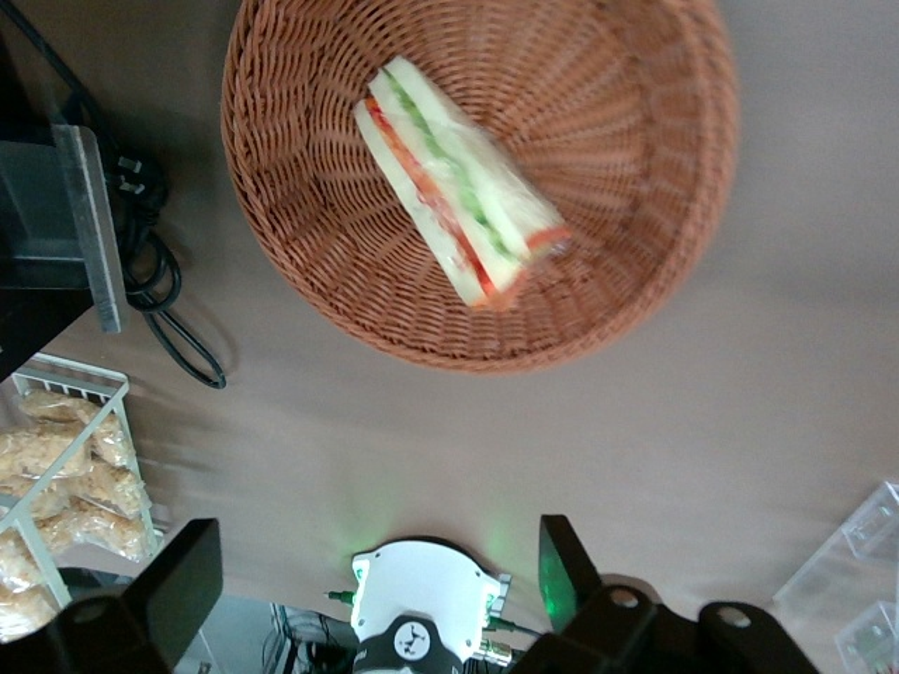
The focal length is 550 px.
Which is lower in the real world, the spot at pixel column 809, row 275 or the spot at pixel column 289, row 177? The spot at pixel column 809, row 275
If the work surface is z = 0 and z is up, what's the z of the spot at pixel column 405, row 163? 0.082 meters
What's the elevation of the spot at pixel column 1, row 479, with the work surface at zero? 0.119 meters
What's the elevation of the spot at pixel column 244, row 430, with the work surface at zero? 0.000 meters
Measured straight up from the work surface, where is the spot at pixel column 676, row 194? 0.045 meters
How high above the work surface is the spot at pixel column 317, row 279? 0.046 meters
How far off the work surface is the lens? 0.368 meters
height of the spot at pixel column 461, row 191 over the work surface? 0.104 meters
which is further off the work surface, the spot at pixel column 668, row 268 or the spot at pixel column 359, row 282 The spot at pixel column 668, row 268
